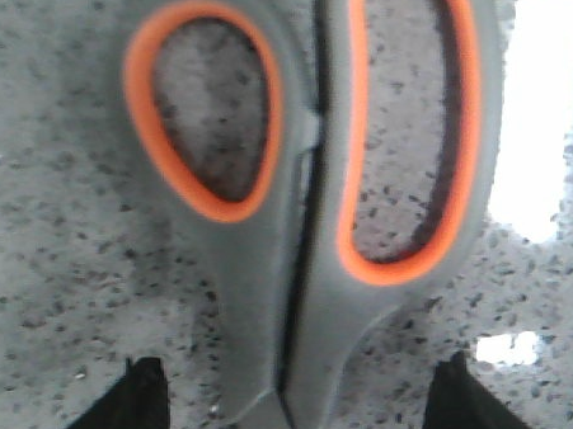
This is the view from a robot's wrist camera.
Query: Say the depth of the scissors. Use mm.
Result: The depth is 133 mm.
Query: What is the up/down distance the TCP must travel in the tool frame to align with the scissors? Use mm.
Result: Target offset 8 mm up.
